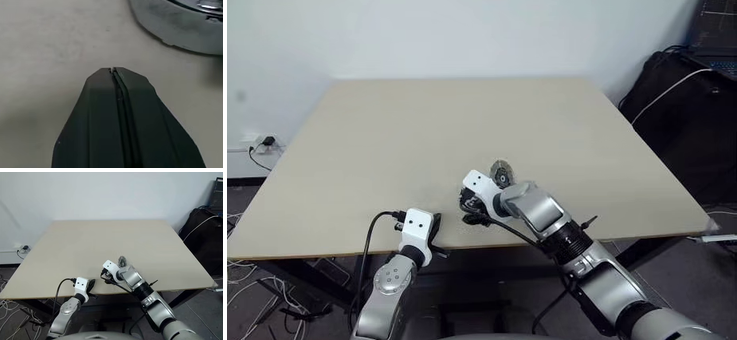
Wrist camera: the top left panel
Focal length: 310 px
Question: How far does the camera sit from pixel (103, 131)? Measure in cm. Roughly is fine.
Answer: 7 cm

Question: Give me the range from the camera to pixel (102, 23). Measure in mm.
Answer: 182 mm

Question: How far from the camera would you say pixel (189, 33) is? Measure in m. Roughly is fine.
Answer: 0.16 m

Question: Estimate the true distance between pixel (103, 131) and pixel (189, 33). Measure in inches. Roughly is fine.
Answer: 4 in

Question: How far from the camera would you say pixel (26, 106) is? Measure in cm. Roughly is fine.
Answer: 14 cm

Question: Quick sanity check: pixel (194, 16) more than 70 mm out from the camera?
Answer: yep

